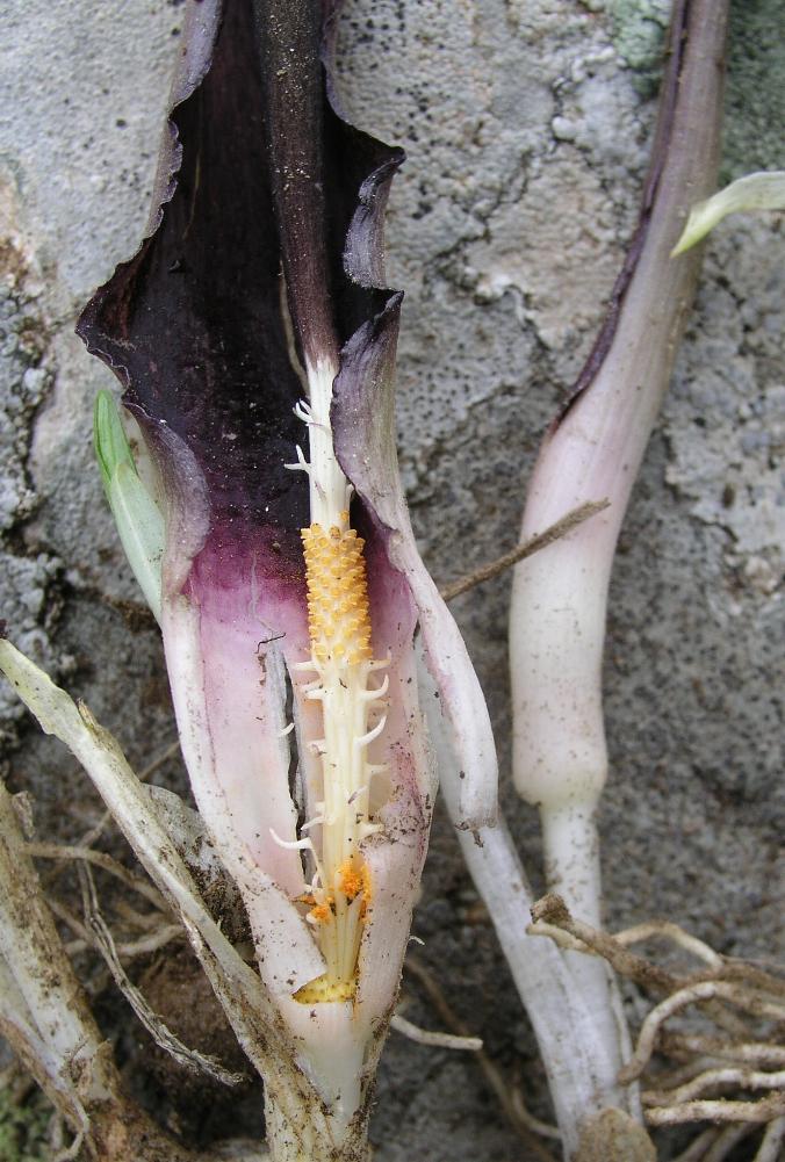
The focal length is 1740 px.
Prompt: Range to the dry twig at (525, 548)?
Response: 0.163 m

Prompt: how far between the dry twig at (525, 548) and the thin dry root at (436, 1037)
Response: 0.045 m

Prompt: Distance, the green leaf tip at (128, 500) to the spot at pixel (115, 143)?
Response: 0.039 m

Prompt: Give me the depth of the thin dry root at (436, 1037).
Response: 0.157 m

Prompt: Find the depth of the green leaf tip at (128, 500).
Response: 0.153 m

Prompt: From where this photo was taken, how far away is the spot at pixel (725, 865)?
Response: 0.177 m

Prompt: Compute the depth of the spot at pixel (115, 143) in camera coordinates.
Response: 0.169 m

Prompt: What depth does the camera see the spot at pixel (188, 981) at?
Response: 0.157 m

